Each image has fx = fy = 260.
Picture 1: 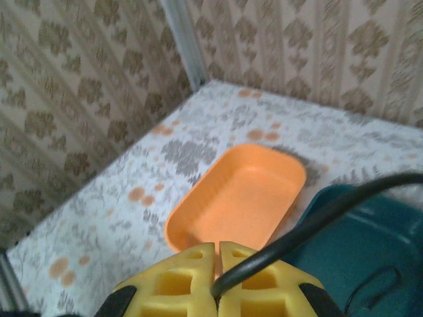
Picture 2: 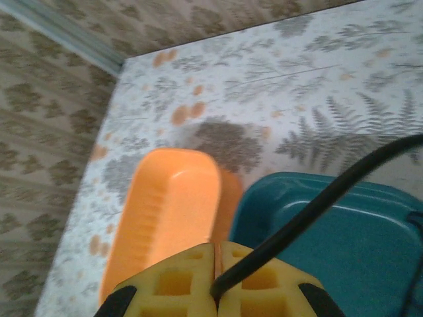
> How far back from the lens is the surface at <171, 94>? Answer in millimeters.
Roughly 490 millimeters.
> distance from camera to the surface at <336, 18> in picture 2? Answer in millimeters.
Roughly 320 millimeters.
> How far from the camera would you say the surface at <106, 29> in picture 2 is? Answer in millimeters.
Roughly 579 millimeters.
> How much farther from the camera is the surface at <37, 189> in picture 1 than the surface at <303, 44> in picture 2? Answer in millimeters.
294 millimeters.
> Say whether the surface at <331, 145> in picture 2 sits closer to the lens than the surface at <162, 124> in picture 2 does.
Yes.
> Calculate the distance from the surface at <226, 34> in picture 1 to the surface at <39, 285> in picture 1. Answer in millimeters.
Roughly 708 millimeters.
